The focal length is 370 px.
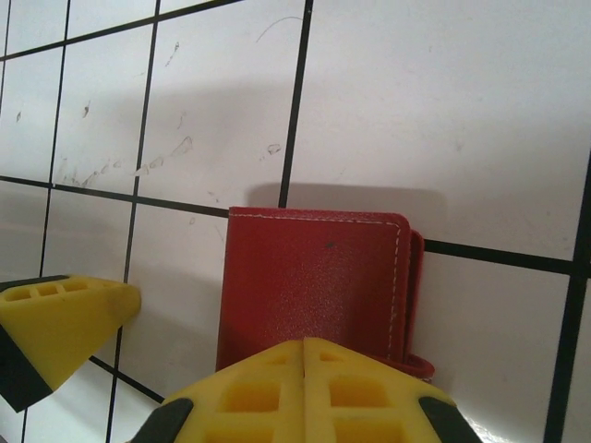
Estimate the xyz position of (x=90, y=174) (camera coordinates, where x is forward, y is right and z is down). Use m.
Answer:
(0.229, -0.129, -0.032)

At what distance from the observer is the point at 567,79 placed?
3.98 inches

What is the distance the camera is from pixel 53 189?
0.254m

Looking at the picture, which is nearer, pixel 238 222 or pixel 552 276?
pixel 552 276

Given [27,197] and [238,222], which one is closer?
[238,222]

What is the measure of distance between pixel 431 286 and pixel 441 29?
8.5cm

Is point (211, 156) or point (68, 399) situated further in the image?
point (68, 399)

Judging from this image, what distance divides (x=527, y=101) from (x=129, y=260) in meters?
0.197

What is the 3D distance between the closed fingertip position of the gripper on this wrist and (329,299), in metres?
0.020

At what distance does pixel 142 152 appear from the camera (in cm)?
20.1

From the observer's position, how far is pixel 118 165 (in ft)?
0.698

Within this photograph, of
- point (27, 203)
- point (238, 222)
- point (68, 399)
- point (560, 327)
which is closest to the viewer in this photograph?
point (560, 327)

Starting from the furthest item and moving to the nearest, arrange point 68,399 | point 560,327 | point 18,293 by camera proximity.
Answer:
point 68,399, point 18,293, point 560,327

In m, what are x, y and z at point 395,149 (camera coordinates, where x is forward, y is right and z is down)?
(0.126, 0.035, -0.026)

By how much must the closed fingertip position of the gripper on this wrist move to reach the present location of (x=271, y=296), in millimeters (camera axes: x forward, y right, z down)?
(26, -10, -11)

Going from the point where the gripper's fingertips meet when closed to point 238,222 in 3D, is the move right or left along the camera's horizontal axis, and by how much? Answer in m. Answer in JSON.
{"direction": "left", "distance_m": 0.022}

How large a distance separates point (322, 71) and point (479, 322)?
0.348ft

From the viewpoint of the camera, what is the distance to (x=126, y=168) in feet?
0.683

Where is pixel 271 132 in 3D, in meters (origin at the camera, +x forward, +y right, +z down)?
(0.155, -0.010, -0.039)

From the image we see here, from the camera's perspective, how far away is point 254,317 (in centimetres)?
12.3

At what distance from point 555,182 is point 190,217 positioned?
0.147 m

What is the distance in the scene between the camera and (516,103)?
4.23 inches

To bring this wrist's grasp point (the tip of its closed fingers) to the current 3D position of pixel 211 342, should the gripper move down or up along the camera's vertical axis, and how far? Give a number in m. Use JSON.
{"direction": "down", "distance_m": 0.020}

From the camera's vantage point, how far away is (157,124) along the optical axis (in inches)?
7.68

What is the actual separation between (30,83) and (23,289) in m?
0.188

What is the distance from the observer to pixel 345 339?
0.104m

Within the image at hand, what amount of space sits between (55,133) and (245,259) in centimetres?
21.3
